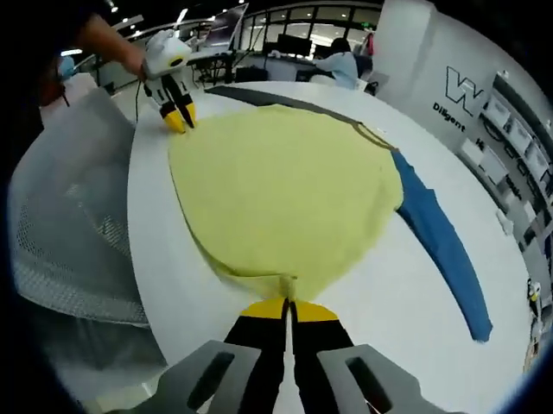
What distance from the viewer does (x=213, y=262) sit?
14.7cm

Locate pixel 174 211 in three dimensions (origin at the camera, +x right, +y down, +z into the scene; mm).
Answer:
(-121, -4, 170)

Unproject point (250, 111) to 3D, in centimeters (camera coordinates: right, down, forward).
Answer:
(-8.0, -22.7, 34.7)

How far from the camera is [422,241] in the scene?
0.202 meters

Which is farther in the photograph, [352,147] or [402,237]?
[352,147]

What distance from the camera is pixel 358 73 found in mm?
1774

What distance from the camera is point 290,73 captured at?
1.719 metres

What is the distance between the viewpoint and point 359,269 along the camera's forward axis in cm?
16.6

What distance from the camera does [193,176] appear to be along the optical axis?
0.205 metres

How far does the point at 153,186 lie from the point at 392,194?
331mm

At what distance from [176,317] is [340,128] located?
1.395ft

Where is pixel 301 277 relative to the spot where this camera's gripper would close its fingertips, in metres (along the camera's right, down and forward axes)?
(0.002, -0.001, 0.025)

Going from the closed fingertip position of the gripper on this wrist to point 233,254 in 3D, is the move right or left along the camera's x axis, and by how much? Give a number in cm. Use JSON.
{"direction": "left", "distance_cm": 5.8}

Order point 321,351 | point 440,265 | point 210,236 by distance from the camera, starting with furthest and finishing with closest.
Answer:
1. point 440,265
2. point 210,236
3. point 321,351

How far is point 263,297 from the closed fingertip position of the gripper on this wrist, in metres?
0.033

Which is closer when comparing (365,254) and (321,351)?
(321,351)

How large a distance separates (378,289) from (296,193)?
13.9cm

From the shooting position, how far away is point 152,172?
0.200 meters

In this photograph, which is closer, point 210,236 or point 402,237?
point 210,236

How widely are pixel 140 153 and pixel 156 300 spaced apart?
0.250 metres

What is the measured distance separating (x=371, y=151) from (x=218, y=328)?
0.368m

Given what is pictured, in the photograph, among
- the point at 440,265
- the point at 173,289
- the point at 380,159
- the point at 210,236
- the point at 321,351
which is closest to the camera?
the point at 321,351

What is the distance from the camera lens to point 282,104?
0.395m

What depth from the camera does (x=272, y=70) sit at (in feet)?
6.091

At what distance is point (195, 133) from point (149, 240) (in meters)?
0.211

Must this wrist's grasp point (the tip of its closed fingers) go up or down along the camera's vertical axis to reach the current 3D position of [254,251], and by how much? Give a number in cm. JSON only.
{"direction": "up", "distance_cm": 2.3}

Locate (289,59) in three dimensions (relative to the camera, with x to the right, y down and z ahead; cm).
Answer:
(4.1, -211.5, 179.4)
